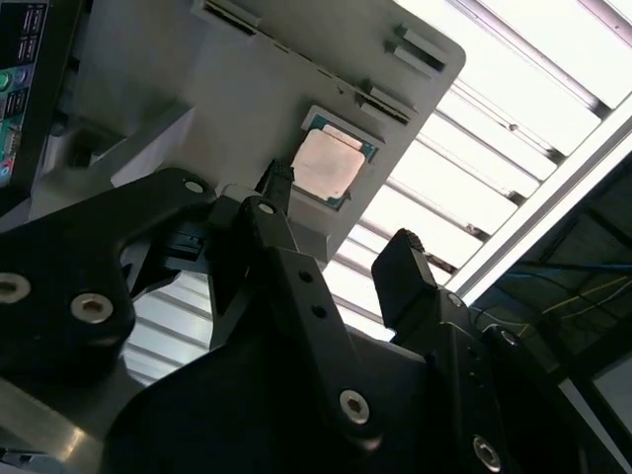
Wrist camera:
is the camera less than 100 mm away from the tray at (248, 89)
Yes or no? no
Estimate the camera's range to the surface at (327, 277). Around 343 mm.
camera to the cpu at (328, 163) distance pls The depth is 266 mm.
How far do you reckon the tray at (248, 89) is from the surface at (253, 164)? I get 52 mm.
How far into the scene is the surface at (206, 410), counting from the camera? 61 mm or so.
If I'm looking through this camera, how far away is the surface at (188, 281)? That's 347 mm.
